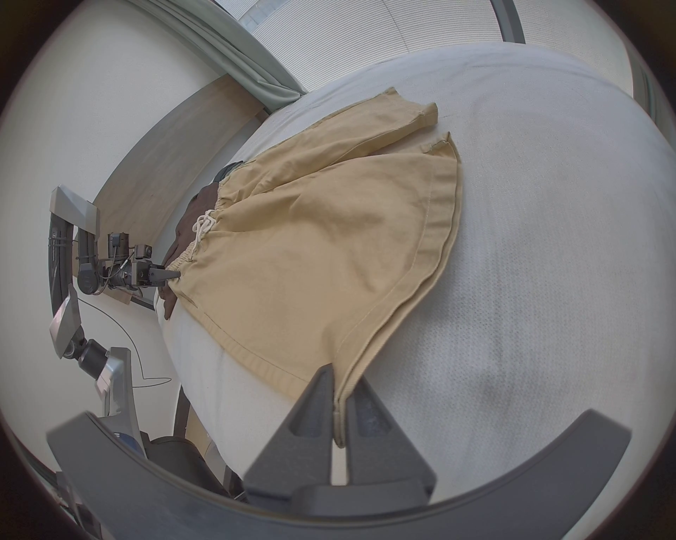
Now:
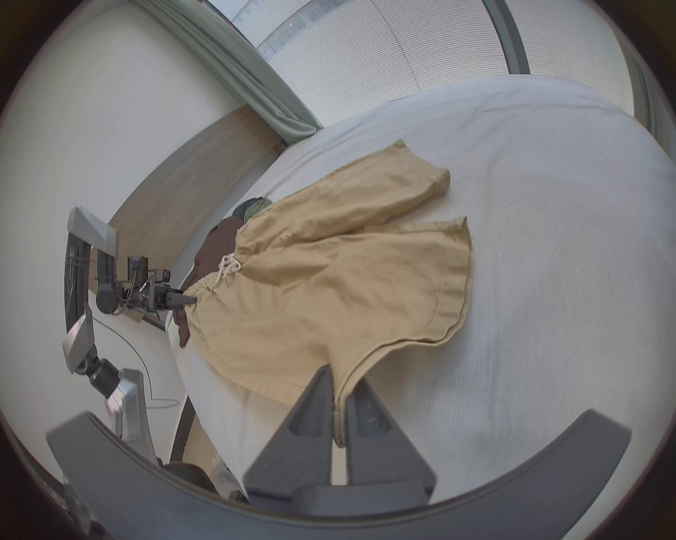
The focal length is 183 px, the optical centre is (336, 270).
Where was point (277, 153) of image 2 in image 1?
[260, 121]
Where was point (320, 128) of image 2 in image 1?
[304, 93]
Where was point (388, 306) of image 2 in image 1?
[365, 231]
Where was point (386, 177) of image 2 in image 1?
[367, 120]
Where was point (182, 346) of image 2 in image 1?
[167, 318]
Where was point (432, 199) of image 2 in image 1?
[418, 134]
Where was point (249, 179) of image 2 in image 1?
[231, 148]
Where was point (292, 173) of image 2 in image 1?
[274, 135]
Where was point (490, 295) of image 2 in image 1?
[483, 214]
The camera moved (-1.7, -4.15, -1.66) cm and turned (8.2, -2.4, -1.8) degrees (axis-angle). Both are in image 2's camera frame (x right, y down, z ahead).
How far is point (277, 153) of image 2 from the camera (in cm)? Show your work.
Match in image 1: (260, 121)
Lens distortion: too large to triangulate
Estimated depth ≈ 117.9 cm
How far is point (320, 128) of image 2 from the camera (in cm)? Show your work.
Match in image 1: (304, 93)
Lens distortion: too large to triangulate
Estimated depth ≈ 106.0 cm
